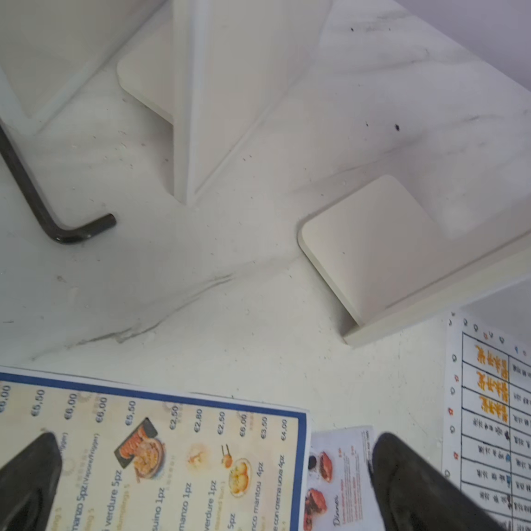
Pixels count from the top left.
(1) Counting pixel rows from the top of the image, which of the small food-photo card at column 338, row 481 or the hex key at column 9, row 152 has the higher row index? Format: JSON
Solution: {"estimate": "the small food-photo card"}
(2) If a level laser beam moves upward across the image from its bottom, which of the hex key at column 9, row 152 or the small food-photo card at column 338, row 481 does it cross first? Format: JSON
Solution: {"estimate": "the small food-photo card"}
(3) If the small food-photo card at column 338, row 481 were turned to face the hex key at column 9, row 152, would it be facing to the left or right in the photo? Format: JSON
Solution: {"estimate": "left"}
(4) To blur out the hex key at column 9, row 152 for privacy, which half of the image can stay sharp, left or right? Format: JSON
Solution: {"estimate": "right"}
